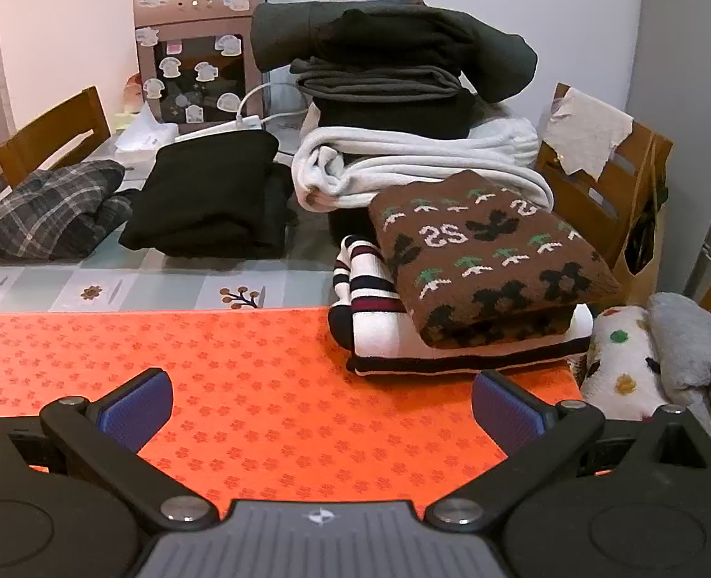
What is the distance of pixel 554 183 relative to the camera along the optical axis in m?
1.164

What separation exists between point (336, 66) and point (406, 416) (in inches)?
15.36

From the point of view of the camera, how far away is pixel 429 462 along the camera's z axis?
1.209 feet

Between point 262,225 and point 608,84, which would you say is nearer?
point 262,225

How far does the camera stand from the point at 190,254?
579 mm

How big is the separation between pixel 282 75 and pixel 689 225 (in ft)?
3.677

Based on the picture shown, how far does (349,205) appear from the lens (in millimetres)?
500

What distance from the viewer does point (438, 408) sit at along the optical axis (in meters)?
0.414

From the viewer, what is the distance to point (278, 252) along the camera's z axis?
1.977ft

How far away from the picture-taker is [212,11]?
778mm

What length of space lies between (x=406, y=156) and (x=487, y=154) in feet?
0.350

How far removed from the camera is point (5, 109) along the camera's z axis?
1023 mm

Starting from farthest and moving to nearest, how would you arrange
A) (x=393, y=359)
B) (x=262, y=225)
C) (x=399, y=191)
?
(x=262, y=225) > (x=399, y=191) > (x=393, y=359)

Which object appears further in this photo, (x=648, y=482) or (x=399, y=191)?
(x=399, y=191)

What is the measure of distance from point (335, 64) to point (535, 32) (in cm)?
87.1

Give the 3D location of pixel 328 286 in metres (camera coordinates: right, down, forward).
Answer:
(-0.033, -0.003, 0.554)

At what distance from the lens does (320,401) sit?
418 millimetres

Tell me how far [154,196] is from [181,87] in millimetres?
464

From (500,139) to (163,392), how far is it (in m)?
0.530

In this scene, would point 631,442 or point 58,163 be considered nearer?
point 631,442

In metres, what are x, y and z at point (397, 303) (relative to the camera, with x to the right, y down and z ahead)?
(0.037, 0.012, 0.410)

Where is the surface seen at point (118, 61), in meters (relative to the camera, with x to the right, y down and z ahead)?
(-0.617, -0.594, 1.000)

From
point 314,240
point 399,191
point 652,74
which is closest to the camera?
point 399,191
